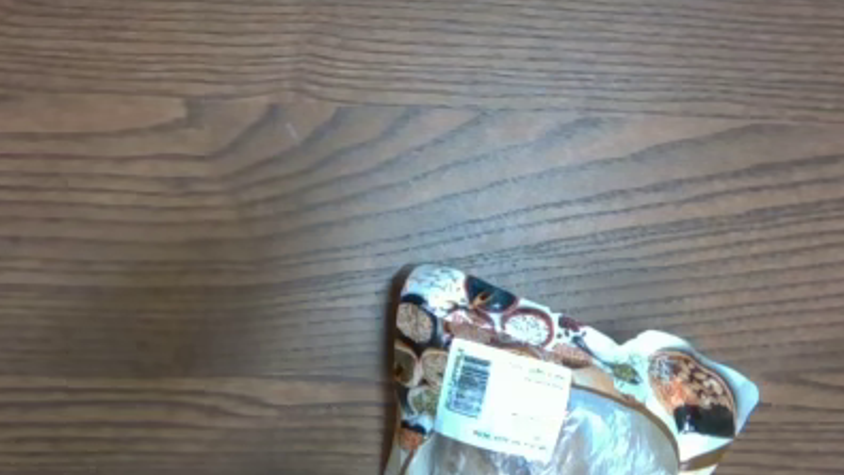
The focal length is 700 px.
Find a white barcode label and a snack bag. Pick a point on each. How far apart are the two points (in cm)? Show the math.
White barcode label: pixel (506, 388), depth ≈ 27.1 cm
Snack bag: pixel (567, 429), depth ≈ 27.1 cm
Gap in the image plane ≈ 2.9 cm
Depth gap = 27.1 − 27.1 = 0.0 cm
Total distance = √(gap in the image plane² + depth gap²) = √(2.9² + 0.0²) = 2.9 cm
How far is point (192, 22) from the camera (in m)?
0.299
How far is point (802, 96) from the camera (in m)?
0.328
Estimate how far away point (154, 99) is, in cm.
29.8
